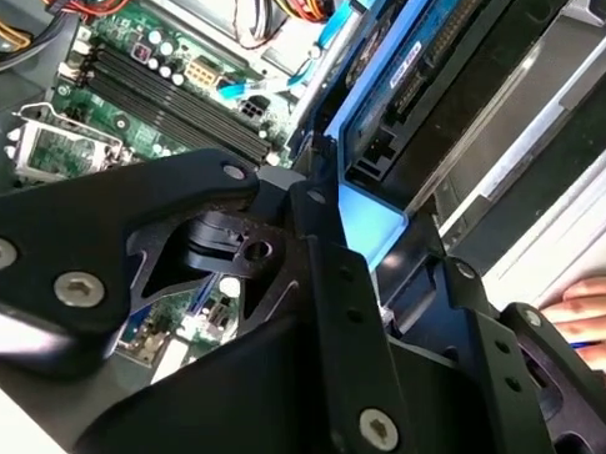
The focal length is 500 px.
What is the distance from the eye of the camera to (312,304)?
0.080 metres

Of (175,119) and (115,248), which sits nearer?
(115,248)

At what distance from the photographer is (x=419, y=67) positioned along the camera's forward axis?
5.13 inches

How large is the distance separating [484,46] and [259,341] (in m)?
0.097

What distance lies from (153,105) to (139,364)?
0.690ft

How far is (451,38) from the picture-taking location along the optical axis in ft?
0.411

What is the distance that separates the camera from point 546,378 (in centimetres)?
10.5

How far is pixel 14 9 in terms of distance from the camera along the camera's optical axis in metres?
0.341

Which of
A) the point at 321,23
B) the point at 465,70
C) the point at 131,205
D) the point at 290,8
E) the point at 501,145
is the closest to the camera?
the point at 131,205

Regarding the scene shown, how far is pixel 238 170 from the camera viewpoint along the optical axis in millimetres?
112

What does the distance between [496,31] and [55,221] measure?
11.0 cm

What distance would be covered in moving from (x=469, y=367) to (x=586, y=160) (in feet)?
0.408

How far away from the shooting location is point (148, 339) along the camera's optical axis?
433 mm

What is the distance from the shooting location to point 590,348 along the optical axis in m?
0.372

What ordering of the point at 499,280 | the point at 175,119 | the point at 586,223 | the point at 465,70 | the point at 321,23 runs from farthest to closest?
the point at 499,280 → the point at 586,223 → the point at 175,119 → the point at 321,23 → the point at 465,70

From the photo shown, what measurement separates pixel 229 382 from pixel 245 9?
29.9 centimetres

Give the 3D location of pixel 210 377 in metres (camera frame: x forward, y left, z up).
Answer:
(0.068, 0.012, -0.020)

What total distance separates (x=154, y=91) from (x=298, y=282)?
0.948 ft

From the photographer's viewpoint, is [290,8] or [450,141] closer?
[450,141]

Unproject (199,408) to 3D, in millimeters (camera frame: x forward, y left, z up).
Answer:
(63, 13, -23)

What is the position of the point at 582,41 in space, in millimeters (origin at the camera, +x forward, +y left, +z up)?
(179, -106, 70)

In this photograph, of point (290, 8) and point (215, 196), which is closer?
point (215, 196)

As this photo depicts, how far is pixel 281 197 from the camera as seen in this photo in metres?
0.118
